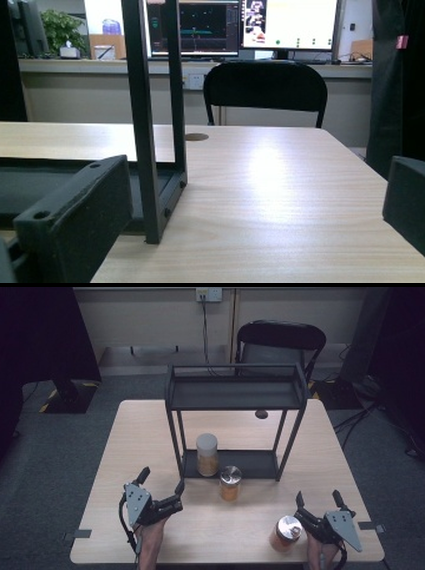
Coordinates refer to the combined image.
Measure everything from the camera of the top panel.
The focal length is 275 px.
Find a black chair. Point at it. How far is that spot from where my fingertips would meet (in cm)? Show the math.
Where the fingertips would meet: at (253, 165), depth ≈ 11.2 cm
Black chair: at (265, 91), depth ≈ 95.6 cm
Forward = object depth − fingertip depth = 95.6 − 11.2 = 84.4 cm
Right of the fingertips ≈ 10.9 cm
Down from the fingertips ≈ -21.0 cm
Total distance = √(forward² + right² + down²) = √(84.4² + 10.9² + (-21.0)²) = 87.7 cm
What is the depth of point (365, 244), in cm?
20.5
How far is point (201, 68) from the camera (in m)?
1.531
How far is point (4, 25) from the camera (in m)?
1.204
